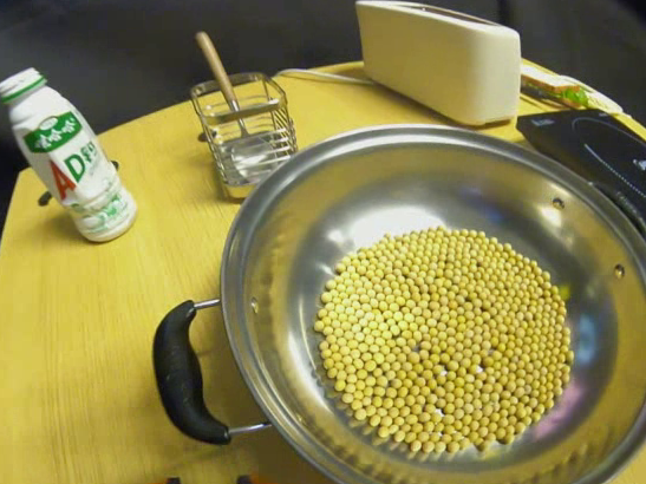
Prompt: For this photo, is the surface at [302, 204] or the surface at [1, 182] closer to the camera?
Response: The surface at [302, 204]

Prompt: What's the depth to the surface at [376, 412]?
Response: Roughly 18.4 centimetres

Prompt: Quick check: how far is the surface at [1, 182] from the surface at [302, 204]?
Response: Roughly 58.4 centimetres

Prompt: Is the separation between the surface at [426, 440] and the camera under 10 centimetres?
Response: No

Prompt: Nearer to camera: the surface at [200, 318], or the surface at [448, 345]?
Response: The surface at [448, 345]

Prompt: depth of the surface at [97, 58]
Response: Roughly 47.1 centimetres

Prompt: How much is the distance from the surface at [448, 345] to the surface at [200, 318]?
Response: Roughly 17.1 centimetres

